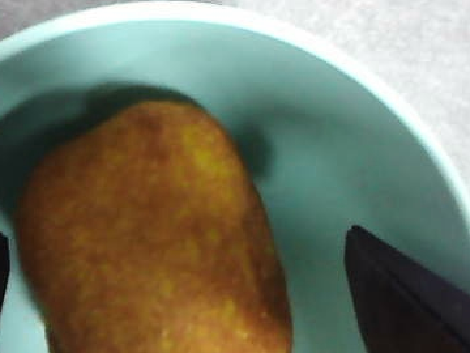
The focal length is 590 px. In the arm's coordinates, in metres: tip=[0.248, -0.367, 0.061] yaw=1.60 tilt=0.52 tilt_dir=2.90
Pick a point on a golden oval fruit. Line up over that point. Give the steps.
Golden oval fruit: at (153, 260)
Where the gripper would land: (184, 246)
Gap right in the picture ≈ -0.007 m
Gap up in the picture ≈ -0.001 m
Picture right, in the arm's axes = (cos(yaw), sin(yaw)) = (cos(1.60), sin(1.60)) = (-0.029, 1.000)
Picture up, in the arm's axes = (-sin(yaw), cos(yaw)) = (-1.000, -0.029)
Move = gap right × picture right + gap up × picture up = -0.007 × (-0.029, 1.000) + (-0.001) × (-1.000, -0.029) = (0.001, -0.007) m
Goal = tip + move = (0.248, -0.367) + (0.001, -0.007) = (0.249, -0.374) m
Distance to move = √(0.001² + (-0.007)²) = 0.007 m
Lined up already (within 0.02 m)? 0.007 < 0.02, so yes
